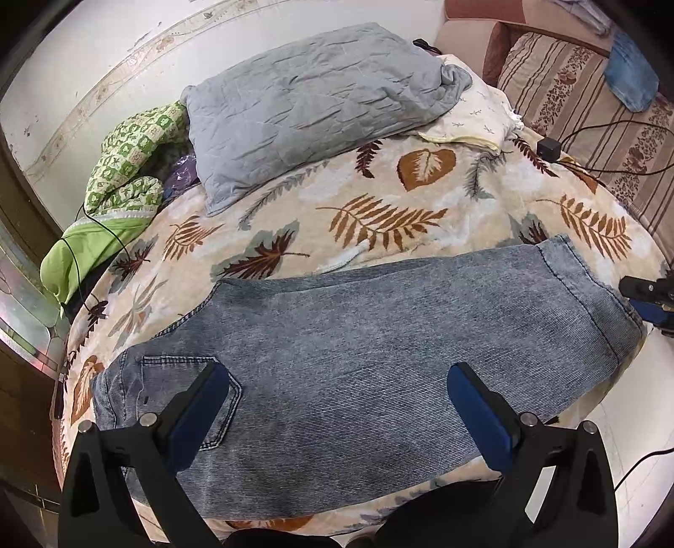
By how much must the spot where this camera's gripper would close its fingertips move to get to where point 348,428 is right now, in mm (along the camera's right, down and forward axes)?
(10, 72, 49)

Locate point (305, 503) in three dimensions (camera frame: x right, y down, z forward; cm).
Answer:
(-2.4, 16.3, 14.7)

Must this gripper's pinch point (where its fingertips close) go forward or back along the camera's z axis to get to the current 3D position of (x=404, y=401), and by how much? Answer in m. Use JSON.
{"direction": "forward", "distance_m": 0.051}

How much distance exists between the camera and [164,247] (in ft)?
1.527

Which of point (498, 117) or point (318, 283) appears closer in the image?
point (318, 283)

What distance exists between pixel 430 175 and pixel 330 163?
200 millimetres

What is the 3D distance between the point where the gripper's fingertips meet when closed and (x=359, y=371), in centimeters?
8.0

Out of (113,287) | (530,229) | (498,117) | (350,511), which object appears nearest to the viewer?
(350,511)

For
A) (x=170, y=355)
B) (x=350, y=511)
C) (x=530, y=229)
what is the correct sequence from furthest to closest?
(x=530, y=229) → (x=170, y=355) → (x=350, y=511)

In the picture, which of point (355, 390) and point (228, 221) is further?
point (228, 221)

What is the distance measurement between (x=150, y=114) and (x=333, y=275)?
82.2 centimetres

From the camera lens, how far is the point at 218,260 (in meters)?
0.379

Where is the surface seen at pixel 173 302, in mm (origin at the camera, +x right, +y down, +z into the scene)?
(-249, 19, 341)

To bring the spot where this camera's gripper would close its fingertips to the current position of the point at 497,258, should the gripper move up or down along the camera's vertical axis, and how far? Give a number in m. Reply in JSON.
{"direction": "up", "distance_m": 0.066}

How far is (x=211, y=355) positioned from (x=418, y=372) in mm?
210

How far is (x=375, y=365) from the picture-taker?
0.202 metres

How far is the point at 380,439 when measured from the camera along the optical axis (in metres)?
0.171

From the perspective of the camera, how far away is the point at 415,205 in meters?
0.342

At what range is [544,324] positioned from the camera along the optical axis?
0.575 feet

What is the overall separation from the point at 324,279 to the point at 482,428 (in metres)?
0.230

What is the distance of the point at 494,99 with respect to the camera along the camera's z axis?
0.405 m

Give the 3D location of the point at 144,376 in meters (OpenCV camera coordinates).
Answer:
(-0.216, 0.098, 0.221)

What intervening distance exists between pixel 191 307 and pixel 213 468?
22.8 centimetres

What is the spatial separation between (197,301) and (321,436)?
0.260m

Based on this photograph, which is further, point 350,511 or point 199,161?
point 199,161

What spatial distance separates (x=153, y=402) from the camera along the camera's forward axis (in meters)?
0.202

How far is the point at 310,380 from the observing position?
0.691ft
